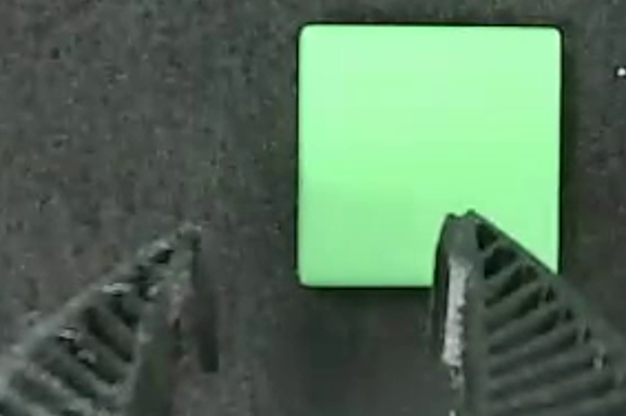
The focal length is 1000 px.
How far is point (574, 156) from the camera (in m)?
0.14
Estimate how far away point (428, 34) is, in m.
0.14
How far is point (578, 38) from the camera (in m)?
0.14
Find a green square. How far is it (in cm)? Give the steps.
Pixel: (428, 125)
Opposite edges: (300, 155), (559, 158)
Apparent span = √((559 - 300)² + (158 - 155)²) = 259 px
Real span ≈ 3.5 cm
Depth = focal length × real span / apparent span = 1000 × 3.5 / 259 = 13.5 cm
